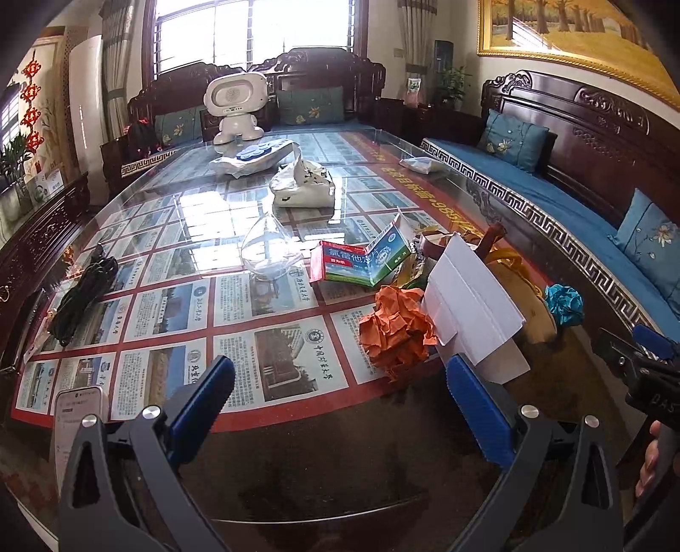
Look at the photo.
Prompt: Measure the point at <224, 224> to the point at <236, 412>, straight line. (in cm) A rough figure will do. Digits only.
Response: 28

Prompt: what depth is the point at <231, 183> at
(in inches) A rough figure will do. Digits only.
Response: 19

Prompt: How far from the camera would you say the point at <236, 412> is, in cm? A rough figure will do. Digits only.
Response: 16

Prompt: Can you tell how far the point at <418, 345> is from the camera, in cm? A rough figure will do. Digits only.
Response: 17

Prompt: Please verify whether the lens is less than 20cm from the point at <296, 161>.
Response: Nope.

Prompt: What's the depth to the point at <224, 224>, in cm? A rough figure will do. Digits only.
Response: 35

